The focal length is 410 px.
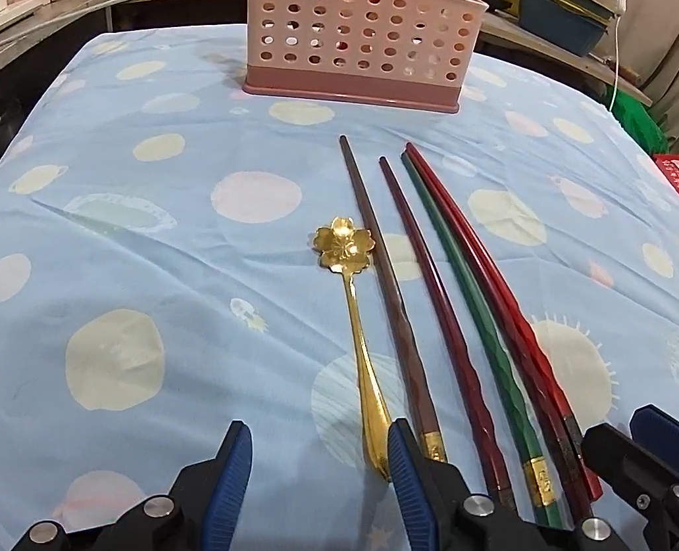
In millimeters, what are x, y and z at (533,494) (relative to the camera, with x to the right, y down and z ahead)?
(77, 81, 126)

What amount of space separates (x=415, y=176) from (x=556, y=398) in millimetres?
154

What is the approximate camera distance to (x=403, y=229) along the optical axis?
0.698 feet

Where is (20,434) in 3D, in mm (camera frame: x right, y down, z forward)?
(-125, 58, 112)

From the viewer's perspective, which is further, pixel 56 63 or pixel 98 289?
pixel 56 63

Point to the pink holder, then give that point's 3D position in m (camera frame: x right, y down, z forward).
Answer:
[360, 22], at (0.018, -0.193, 0.264)

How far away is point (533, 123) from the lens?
35.3cm

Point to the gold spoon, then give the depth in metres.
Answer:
(357, 331), 0.166 metres

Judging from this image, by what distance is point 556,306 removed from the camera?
0.637 ft

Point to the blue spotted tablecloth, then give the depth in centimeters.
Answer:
[107, 226], 18.8 centimeters

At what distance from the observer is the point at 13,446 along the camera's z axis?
0.108 meters

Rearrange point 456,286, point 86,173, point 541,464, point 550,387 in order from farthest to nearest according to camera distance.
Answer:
point 86,173
point 456,286
point 550,387
point 541,464

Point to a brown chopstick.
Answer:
(387, 298)

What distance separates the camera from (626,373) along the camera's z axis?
17.2 cm

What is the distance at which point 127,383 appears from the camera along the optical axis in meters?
0.136

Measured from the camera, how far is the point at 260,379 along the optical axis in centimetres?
14.6

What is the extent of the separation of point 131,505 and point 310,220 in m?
0.155

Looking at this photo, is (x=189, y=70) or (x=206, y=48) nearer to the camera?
(x=189, y=70)

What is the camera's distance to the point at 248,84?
0.306 m

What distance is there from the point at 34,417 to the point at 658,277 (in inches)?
14.95

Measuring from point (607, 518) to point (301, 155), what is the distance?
25.6 centimetres
